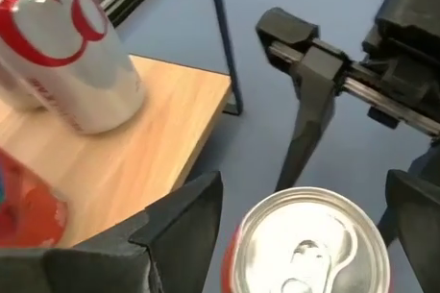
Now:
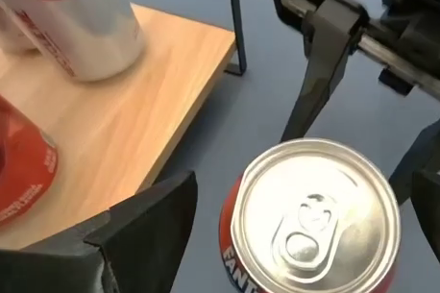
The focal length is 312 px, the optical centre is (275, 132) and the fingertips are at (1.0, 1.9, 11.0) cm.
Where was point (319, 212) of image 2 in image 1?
[312, 258]
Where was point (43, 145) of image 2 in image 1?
[53, 201]
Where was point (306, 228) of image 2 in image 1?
[301, 273]
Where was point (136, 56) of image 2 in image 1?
[139, 107]
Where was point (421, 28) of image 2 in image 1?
[398, 72]
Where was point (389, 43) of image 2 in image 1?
[372, 84]
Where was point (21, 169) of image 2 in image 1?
[34, 226]
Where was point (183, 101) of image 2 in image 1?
[185, 147]
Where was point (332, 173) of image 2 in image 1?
[324, 218]
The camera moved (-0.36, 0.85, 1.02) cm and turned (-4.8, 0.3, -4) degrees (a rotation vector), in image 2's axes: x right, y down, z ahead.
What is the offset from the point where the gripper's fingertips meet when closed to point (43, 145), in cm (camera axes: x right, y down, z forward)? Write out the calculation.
Match in image 1: (53, 201)
Lens distortion: small
Without the rotation = (53, 201) rotated by (4.8, -0.3, 4) degrees = (50, 159)
Shift in y = 159 - 145 = 14 px
Pixels from centre = 159 - 132 = 27 px
Depth = (focal length × move down - pixels from centre × move ahead) / shift = (312 × 0.85 - 27 × 1.02) / 14 = (265.2 - 27.54) / 14 = 237.66 / 14 = 17.0 cm
Right of the camera ≈ -12.8 cm
Down from the camera ≈ 0.7 cm
Offset = (right, down, depth) - fingertips = (-12.8, 0.7, 17.0) - (1.0, 1.9, 11.0) = (-13.8, -1.2, 6.0) cm
Between the fingers? no
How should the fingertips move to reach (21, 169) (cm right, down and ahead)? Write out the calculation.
Match in image 1: (34, 226)
Lens distortion: small
Without the rotation = (34, 226) rotated by (4.8, -0.3, 4) degrees = (31, 182)
Shift in y = 182 - 169 = 13 px
Pixels from centre = 182 - 132 = 50 px
Depth = (focal length × move down - pixels from centre × move ahead) / shift = (312 × 0.85 - 50 × 1.02) / 13 = (265.2 - 51) / 13 = 214.2 / 13 = 16.5 cm
Right of the camera ≈ -13.6 cm
Down from the camera ≈ 2.0 cm
Offset = (right, down, depth) - fingertips = (-13.6, 2.0, 16.5) - (1.0, 1.9, 11.0) = (-14.6, 0.1, 5.5) cm
Between the fingers? no
